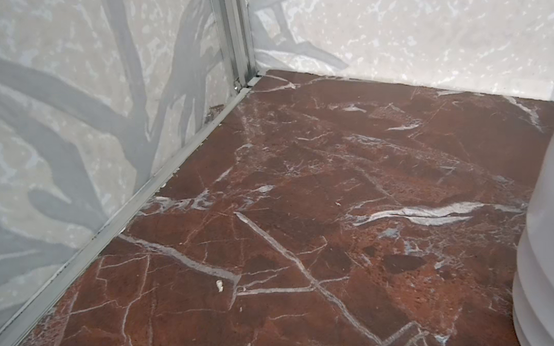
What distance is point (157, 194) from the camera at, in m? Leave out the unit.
0.298
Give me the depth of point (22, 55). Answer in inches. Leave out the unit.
10.6
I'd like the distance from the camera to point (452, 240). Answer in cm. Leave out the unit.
22.5
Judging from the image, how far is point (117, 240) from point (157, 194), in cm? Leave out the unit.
4.9
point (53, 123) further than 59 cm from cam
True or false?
False.
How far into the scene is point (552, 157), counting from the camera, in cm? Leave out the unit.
12.4
